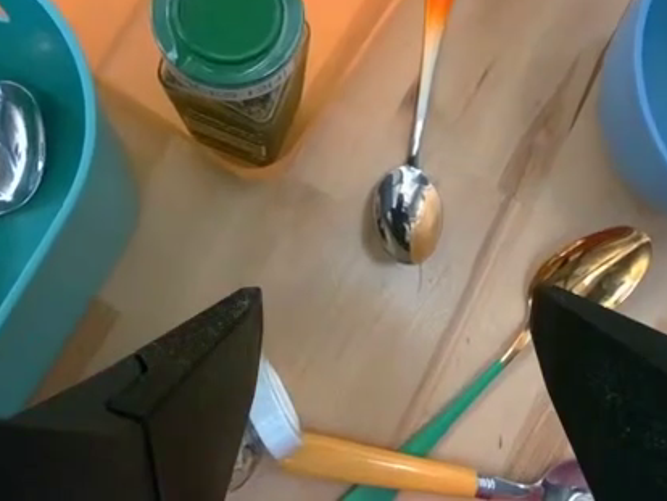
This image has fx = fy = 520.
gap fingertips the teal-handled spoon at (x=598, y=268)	17.2 centimetres
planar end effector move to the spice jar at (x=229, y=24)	4.5 centimetres to the left, then 5.6 centimetres up
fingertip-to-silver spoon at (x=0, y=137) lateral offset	16.0 centimetres to the left
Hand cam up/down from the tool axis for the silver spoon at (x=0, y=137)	Up
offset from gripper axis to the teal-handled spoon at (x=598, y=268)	10.6 centimetres to the right, then 5.2 centimetres down
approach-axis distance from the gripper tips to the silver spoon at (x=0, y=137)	12.2 centimetres
